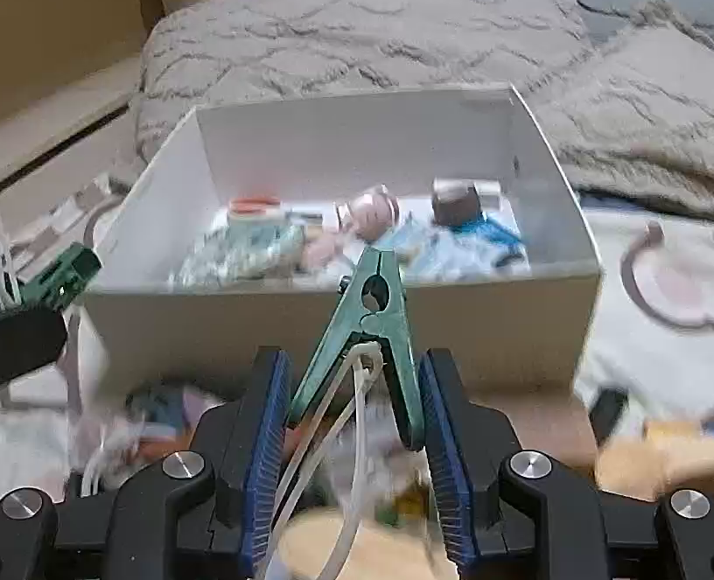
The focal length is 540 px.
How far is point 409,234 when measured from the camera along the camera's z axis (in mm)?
430

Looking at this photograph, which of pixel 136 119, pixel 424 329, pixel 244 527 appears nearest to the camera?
pixel 244 527

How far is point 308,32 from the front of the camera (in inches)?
24.95

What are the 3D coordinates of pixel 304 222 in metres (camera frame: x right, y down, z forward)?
(-0.048, -0.062, 0.498)

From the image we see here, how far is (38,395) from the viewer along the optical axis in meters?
0.35

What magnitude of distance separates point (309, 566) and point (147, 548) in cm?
18.4

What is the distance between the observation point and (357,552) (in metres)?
0.23

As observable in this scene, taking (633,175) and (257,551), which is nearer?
(257,551)

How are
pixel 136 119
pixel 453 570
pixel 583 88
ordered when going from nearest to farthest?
pixel 453 570 → pixel 583 88 → pixel 136 119

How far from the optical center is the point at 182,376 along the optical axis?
1.082 feet

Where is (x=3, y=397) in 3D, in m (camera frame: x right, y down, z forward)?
(-0.267, 0.090, 0.342)

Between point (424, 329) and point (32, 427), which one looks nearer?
point (424, 329)

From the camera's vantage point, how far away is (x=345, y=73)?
61.6cm

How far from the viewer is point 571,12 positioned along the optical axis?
665 mm

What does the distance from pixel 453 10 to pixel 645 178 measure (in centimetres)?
35.8

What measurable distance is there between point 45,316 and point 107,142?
0.68 meters

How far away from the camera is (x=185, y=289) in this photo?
0.28 m

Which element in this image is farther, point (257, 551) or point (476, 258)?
point (476, 258)

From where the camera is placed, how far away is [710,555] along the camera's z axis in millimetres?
58

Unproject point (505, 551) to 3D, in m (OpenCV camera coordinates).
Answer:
(0.021, 0.039, 0.070)

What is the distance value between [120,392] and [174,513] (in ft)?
1.05

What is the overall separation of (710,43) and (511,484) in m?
0.84

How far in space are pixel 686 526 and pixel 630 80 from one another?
2.009 ft
